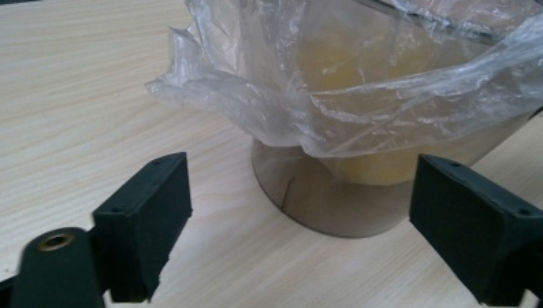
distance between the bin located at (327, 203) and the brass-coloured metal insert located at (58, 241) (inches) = 6
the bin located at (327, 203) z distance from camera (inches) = 7
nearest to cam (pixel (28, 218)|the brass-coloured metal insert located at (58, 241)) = brass-coloured metal insert located at (58, 241)
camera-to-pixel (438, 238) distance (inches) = 3
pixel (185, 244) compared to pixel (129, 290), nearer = pixel (129, 290)
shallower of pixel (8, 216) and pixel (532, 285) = pixel (532, 285)
